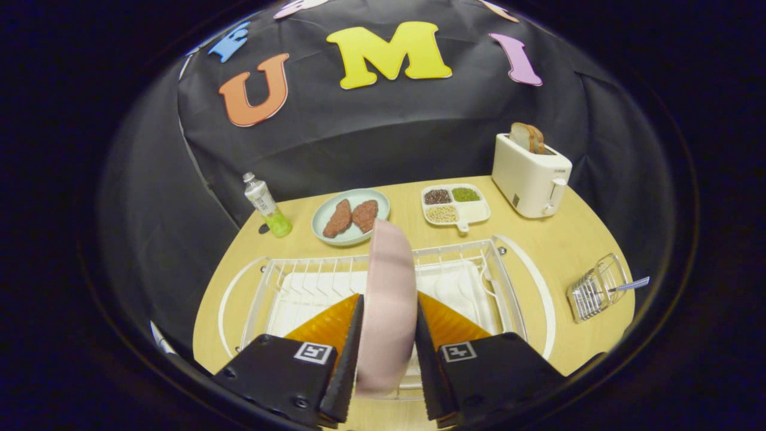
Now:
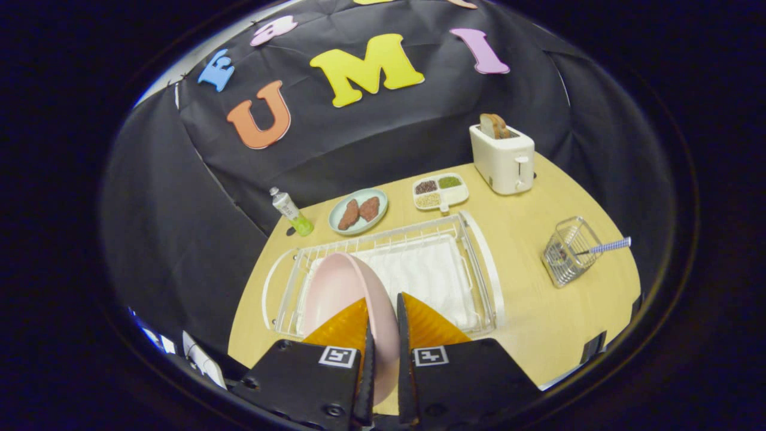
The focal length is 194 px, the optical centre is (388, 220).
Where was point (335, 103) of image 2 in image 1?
[343, 84]
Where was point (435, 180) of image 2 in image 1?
[448, 190]
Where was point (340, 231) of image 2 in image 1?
[325, 239]
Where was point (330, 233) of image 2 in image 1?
[312, 239]
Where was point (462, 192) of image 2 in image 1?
[482, 209]
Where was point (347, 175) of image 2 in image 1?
[341, 169]
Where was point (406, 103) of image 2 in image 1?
[426, 97]
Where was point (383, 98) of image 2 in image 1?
[401, 87]
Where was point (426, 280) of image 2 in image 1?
hidden
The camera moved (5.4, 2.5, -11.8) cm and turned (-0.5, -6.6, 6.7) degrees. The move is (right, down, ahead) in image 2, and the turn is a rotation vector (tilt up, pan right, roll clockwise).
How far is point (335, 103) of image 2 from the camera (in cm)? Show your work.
Match in image 1: (343, 84)
Lens distortion: too large to triangulate
Depth by eye ≈ 52.9 cm
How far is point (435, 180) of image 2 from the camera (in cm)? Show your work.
Match in image 1: (448, 190)
Lens distortion: too large to triangulate
Depth by eye ≈ 61.8 cm
